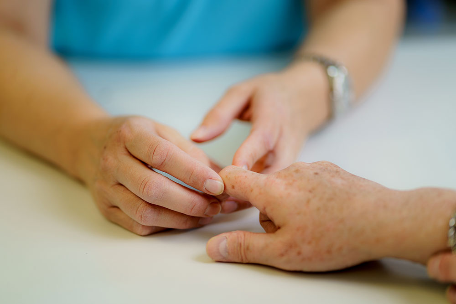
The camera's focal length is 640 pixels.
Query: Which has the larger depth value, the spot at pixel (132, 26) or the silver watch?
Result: the spot at pixel (132, 26)
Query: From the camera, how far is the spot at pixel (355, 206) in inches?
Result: 15.3 in
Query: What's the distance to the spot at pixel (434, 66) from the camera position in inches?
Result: 27.4 in
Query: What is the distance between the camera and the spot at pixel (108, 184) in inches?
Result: 17.3 in
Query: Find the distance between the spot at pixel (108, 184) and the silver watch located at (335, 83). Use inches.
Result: 9.2 in
